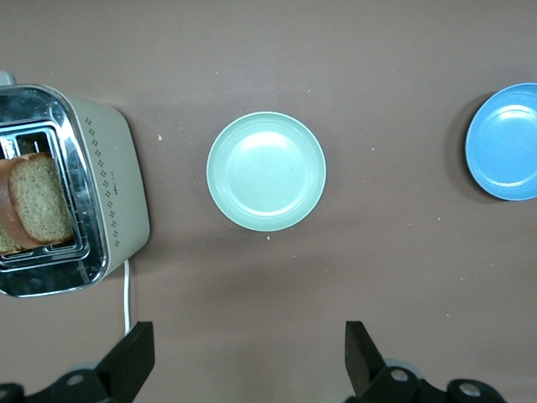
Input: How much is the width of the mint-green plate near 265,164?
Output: 0.199 meters
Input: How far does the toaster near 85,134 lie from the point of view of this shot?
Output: 0.388 meters
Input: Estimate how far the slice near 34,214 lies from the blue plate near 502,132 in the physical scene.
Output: 0.709 meters
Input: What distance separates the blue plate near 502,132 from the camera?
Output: 0.563 meters
